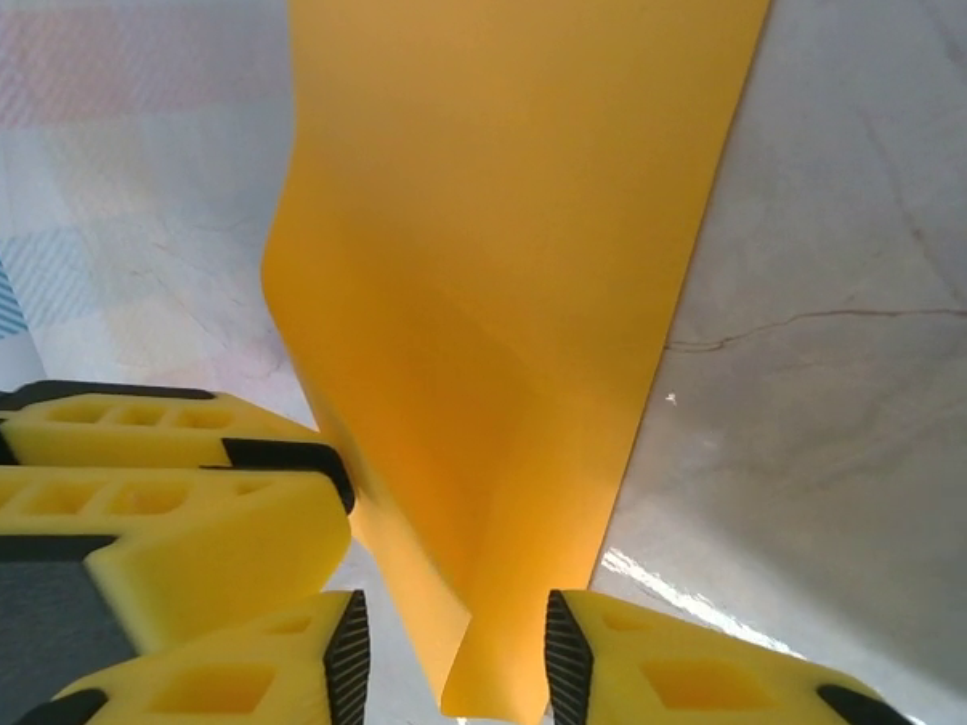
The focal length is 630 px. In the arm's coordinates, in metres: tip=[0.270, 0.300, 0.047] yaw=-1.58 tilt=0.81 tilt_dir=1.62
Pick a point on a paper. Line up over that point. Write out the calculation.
Paper: at (518, 318)
Going straight down, the gripper lands at: (596, 511)
Offset right in the picture ≈ -0.019 m
Offset up in the picture ≈ 0.032 m
Picture right, in the arm's axes = (cos(yaw), sin(yaw)) = (cos(-1.58), sin(-1.58)) = (-0.009, -1.000)
Picture up, in the arm's axes = (-sin(yaw), cos(yaw)) = (1.000, -0.009)
Move = offset right × picture right + offset up × picture up = -0.019 × (-0.009, -1.000) + 0.032 × (1.000, -0.009) = (0.032, 0.019) m
Target = tip + move = (0.270, 0.300) + (0.032, 0.019) = (0.302, 0.319) m
Length of the move = √(0.032² + 0.019²) = 0.037 m
Lined up to begin with (within 0.02 m)? 0.037 ≥ 0.02, so no
